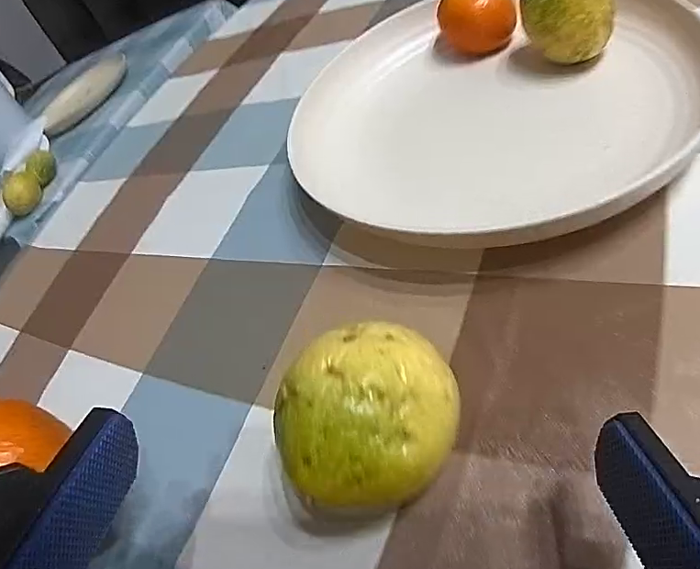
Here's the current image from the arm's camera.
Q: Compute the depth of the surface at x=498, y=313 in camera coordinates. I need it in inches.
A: The depth is 7.1 inches.
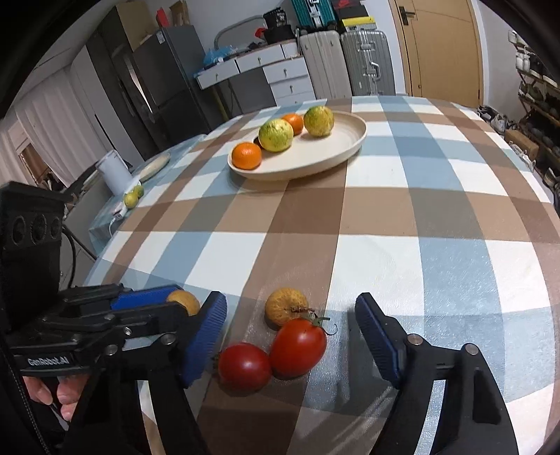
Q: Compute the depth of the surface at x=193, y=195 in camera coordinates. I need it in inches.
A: The depth is 11.6 inches.
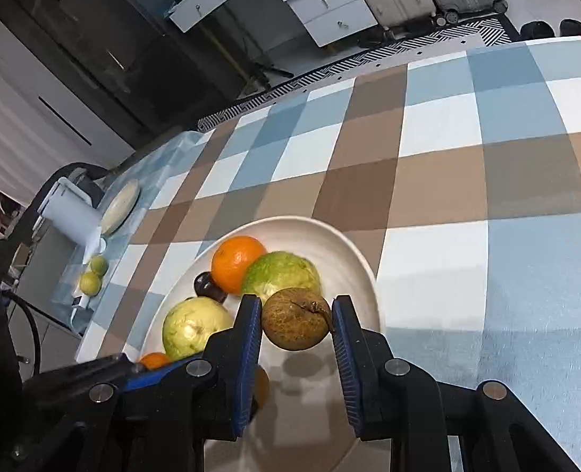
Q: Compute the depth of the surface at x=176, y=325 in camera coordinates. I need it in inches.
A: The depth is 7.4 inches.
